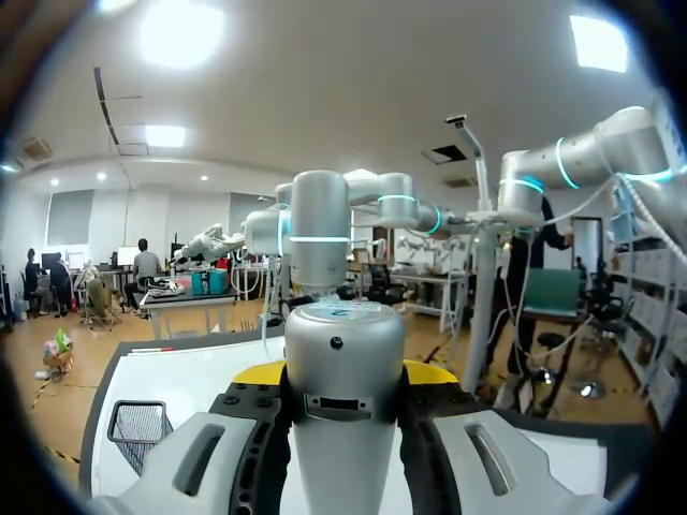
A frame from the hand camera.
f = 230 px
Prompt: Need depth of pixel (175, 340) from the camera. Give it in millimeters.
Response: 536 mm

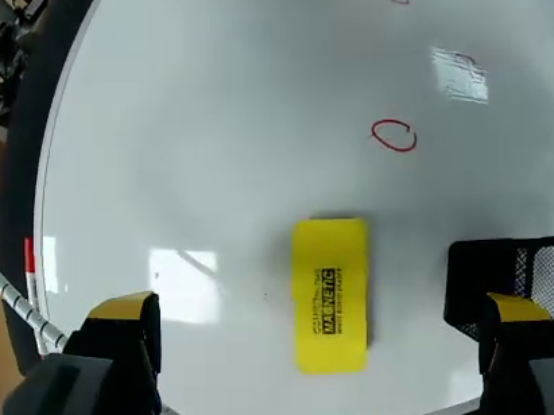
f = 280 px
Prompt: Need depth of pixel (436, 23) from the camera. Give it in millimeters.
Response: 209 mm

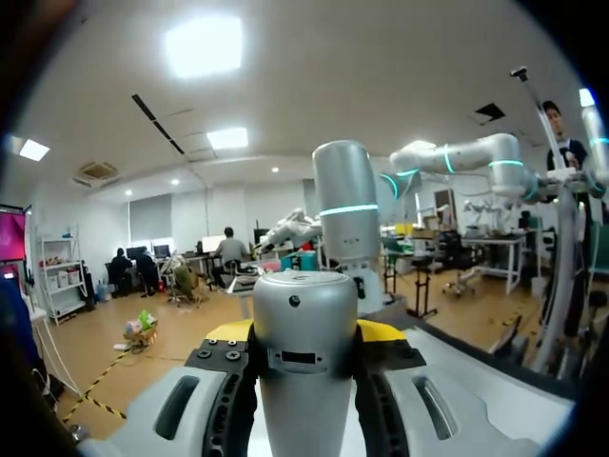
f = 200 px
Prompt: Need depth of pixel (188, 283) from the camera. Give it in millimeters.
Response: 2912 mm

